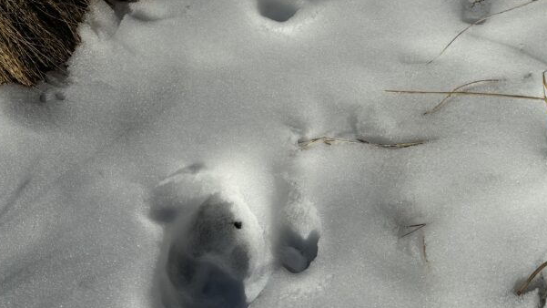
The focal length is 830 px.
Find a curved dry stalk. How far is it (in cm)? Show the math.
Location: (355, 142)
Edges: (298, 141), (425, 144)
Apparent size = √((425 − 298)² + (144 − 141)²) = 127 px
Physical size ≈ 23.3 cm
Depth = focal length × physical size ÷ apparent size = 830 × 23.3 ÷ 127 = 152.3 cm
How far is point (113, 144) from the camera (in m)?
1.575
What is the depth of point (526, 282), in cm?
124.5
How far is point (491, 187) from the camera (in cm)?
134.7
